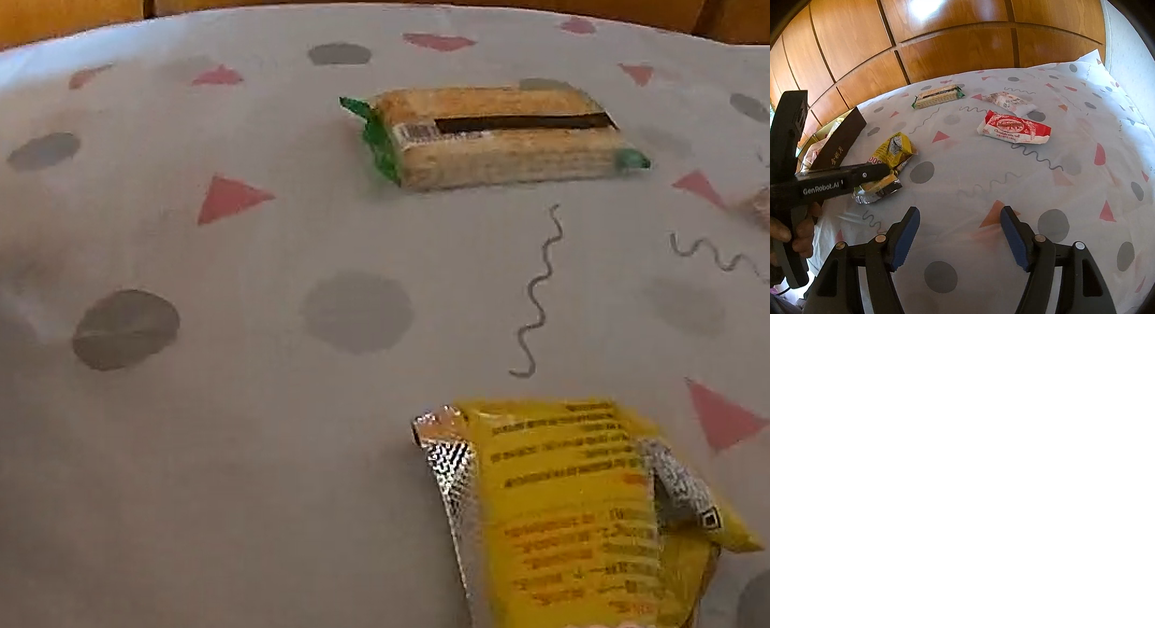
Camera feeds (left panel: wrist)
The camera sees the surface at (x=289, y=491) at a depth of 14.2 cm.
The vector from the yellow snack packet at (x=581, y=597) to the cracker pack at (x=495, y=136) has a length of 17.8 cm.
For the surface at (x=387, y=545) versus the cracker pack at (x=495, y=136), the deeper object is the cracker pack at (x=495, y=136).
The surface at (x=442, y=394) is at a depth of 16.5 cm.
